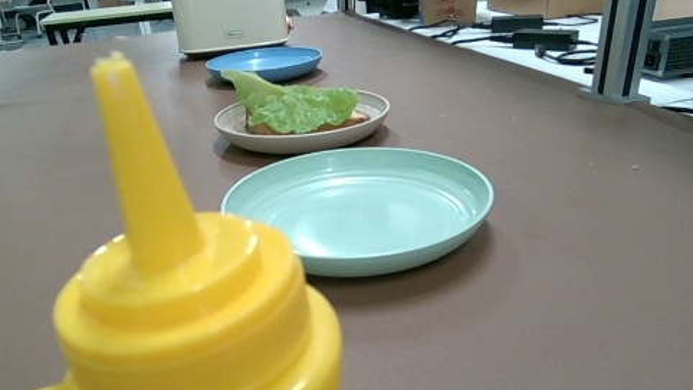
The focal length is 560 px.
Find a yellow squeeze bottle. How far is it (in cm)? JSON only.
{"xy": [202, 347], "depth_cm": 8.1}
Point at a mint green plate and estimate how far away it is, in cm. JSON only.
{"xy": [365, 210], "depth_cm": 42.8}
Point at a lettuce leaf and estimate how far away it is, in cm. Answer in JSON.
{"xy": [295, 110], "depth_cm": 58.4}
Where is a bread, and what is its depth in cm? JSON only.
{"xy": [358, 117], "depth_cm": 60.6}
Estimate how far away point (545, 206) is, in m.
0.429
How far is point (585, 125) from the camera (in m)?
0.590
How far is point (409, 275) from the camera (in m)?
0.354
